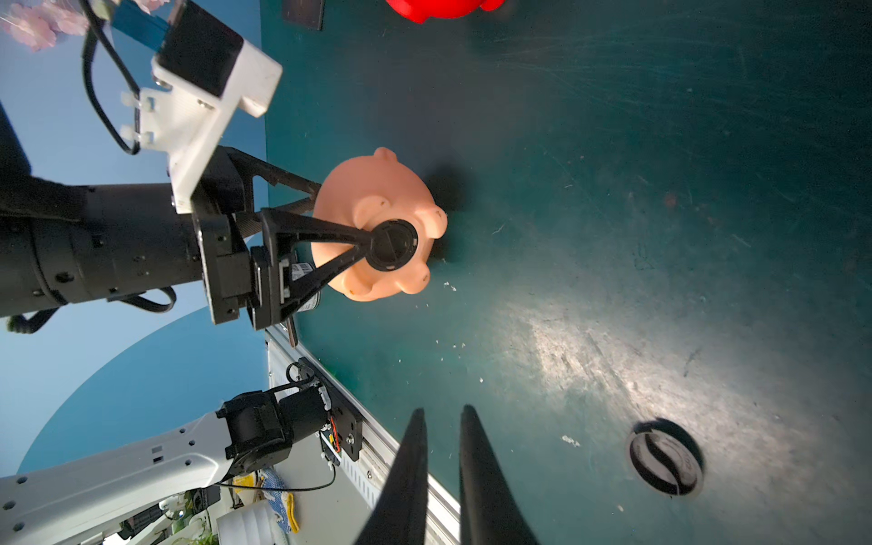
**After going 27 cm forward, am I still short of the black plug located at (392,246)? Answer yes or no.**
no

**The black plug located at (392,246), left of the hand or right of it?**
left

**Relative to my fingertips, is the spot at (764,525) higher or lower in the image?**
lower

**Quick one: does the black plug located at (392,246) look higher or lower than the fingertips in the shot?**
higher

